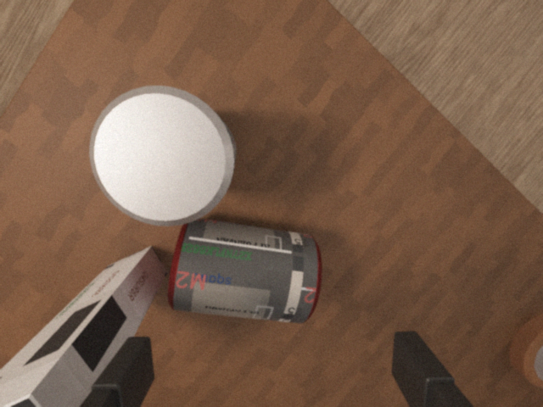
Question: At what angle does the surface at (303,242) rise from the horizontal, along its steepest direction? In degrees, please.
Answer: 74

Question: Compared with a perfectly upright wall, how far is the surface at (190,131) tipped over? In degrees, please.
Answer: 90

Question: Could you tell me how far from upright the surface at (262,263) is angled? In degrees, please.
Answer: 55

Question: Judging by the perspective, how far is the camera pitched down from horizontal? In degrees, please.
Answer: 76

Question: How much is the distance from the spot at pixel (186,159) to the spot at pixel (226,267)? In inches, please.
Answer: 3.7

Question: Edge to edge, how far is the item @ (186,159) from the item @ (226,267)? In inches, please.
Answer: 0.7

